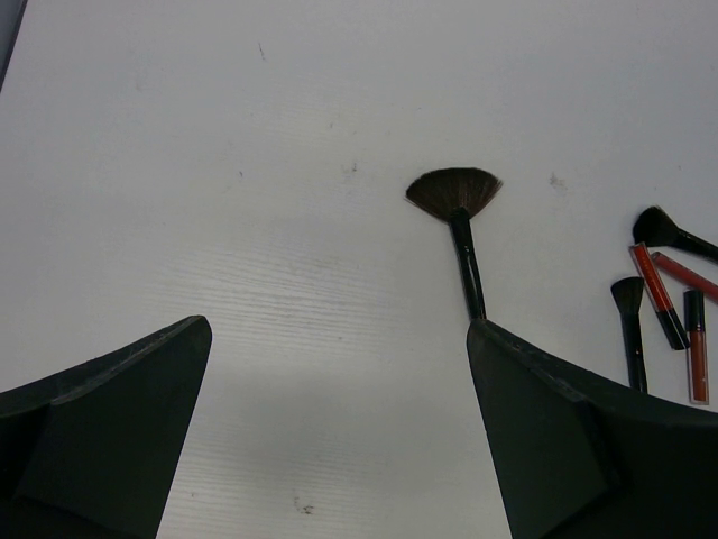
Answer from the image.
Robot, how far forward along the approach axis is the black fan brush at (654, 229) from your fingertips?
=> 209 mm
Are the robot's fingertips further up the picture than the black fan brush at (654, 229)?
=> no
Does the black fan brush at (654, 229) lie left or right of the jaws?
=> right
